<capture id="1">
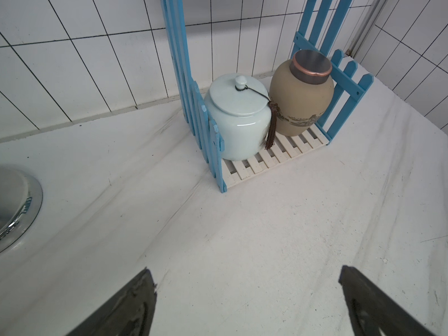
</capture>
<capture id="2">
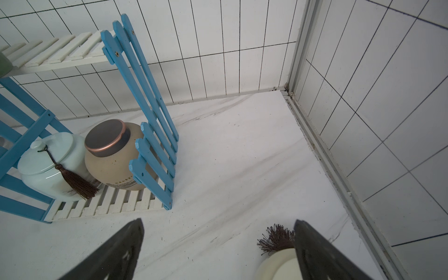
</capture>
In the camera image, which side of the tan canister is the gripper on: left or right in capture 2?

Right

